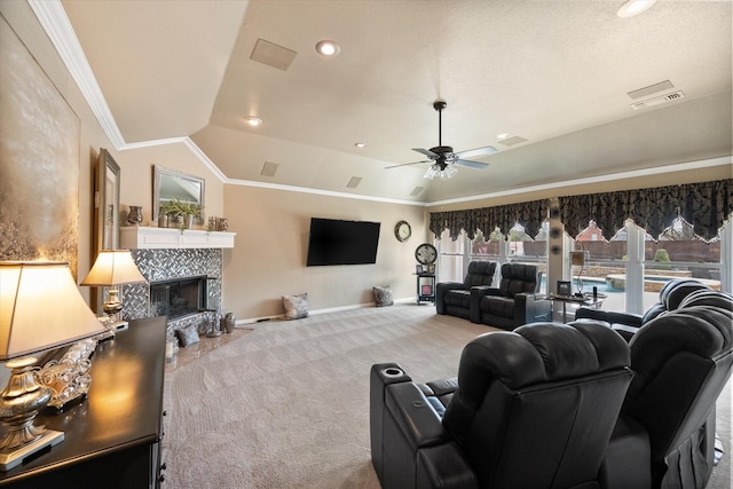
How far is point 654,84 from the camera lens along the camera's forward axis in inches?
118

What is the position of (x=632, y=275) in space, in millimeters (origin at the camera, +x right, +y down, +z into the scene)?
(4224, 490, 4781)

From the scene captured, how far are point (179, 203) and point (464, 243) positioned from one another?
616 cm

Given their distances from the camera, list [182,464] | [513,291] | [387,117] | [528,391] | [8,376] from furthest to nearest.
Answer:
[513,291] → [387,117] → [182,464] → [8,376] → [528,391]

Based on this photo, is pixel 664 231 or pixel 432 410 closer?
pixel 432 410

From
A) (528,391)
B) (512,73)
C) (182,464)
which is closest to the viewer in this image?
(528,391)

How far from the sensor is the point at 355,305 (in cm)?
687

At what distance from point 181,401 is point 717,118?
6484mm

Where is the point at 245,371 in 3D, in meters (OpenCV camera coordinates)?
(-1.39, 1.47, 3.47)

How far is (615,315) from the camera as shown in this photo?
364 centimetres

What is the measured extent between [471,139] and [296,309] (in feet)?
14.0

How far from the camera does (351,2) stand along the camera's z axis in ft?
6.51

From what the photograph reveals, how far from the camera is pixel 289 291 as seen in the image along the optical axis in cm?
602

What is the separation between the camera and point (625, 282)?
487 centimetres

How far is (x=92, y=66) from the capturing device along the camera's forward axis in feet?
6.59

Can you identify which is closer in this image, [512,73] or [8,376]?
[8,376]

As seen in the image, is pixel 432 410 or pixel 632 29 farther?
pixel 632 29

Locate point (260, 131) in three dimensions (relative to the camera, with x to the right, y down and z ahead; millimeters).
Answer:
(-1543, -1652, 4391)

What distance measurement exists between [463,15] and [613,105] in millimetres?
2570

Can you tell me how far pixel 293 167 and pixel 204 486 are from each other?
4661 millimetres

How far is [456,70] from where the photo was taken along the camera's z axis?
2.75m

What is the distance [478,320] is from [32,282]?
5752mm

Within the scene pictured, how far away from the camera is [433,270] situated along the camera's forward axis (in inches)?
305
